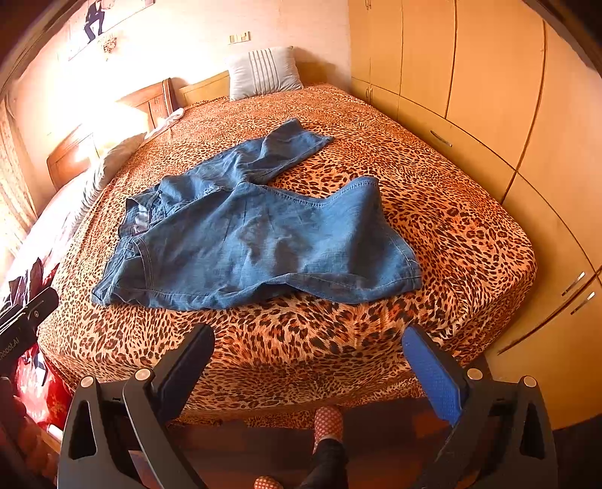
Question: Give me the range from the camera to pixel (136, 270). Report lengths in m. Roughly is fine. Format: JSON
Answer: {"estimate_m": 0.30}

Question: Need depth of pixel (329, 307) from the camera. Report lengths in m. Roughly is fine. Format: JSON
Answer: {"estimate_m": 0.29}

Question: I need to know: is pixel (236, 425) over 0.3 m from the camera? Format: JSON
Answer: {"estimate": true}

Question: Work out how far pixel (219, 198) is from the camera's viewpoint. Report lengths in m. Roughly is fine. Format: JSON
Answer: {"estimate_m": 0.42}

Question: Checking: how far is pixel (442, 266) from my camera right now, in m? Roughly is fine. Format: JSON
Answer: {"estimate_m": 0.32}

